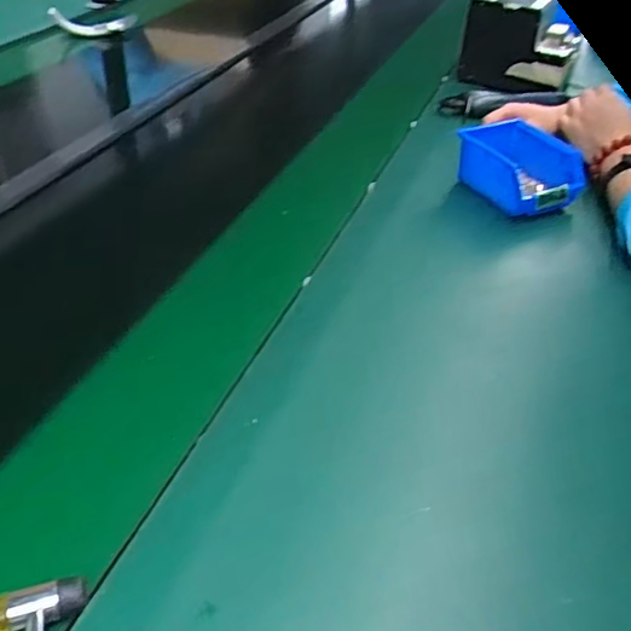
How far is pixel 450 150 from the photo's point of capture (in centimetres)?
88.2

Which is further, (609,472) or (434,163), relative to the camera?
(434,163)

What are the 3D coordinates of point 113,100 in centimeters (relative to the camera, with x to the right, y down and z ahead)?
(-50.2, -53.2, 166.9)

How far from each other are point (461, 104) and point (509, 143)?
219 millimetres

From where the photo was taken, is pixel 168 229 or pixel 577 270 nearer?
pixel 577 270

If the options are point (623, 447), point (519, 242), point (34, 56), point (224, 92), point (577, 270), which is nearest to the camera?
point (623, 447)

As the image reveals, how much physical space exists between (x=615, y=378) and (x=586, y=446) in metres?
0.12

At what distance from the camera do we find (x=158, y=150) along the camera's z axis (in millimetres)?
2113

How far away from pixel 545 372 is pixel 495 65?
56.8 centimetres

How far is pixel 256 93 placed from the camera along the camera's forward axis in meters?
2.05

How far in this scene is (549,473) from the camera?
33.81 inches

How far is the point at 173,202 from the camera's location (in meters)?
2.20

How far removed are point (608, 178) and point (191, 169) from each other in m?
1.57

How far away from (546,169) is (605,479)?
1.206ft

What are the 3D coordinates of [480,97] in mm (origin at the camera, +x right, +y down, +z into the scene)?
(254, -336, 1035)

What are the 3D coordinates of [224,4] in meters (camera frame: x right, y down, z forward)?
(-0.291, -0.993, 2.147)

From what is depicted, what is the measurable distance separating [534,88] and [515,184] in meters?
0.36

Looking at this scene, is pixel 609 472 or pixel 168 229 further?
pixel 168 229

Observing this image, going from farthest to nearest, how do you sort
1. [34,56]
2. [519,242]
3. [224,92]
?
[224,92], [34,56], [519,242]

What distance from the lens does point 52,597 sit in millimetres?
421

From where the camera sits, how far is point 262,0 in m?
2.14

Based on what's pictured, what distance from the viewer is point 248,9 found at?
6.946 feet

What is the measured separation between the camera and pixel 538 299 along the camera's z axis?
0.85 meters
